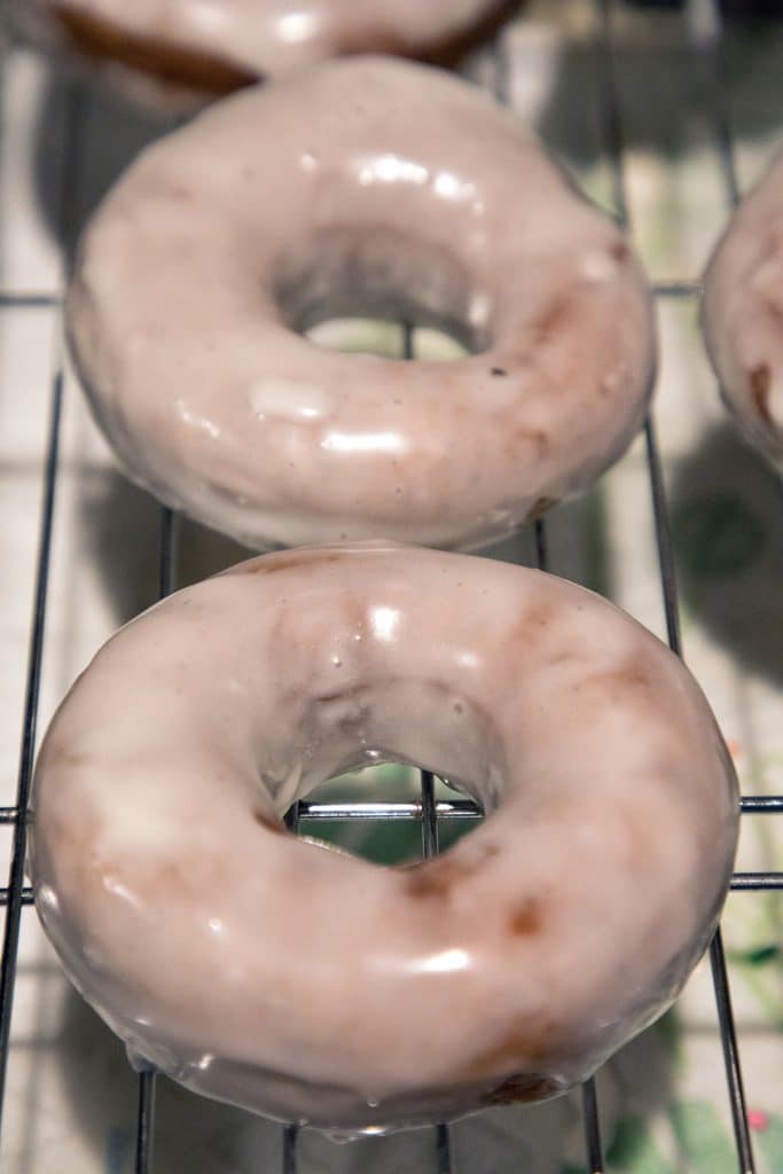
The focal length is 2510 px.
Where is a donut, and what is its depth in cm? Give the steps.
Position in the image: (342, 924)
Endpoints: (31, 847), (735, 819)
Size in the image = √((735 − 31)² + (847 − 819)²) = 705 px
Physical size ≈ 9.0 cm
Distance from the camera = focal length × physical size ÷ size in the image = 2510 × 9.0 ÷ 705 = 32.0 cm
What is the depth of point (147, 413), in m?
0.37
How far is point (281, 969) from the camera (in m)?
0.31
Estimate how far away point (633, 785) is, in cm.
32.4
